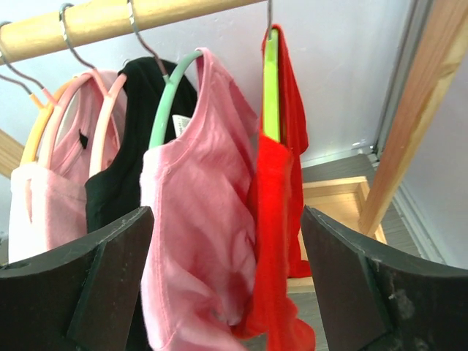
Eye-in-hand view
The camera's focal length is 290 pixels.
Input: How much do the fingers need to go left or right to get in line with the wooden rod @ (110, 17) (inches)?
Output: 3.6 in to the left
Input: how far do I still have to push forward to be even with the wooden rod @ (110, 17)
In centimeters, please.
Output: 15.7 cm
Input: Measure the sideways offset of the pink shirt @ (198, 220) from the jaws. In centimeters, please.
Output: 3.1 cm to the left
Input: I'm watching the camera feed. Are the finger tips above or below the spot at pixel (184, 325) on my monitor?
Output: above
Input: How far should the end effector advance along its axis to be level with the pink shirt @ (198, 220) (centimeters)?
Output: 7.6 cm
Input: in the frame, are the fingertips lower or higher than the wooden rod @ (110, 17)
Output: lower
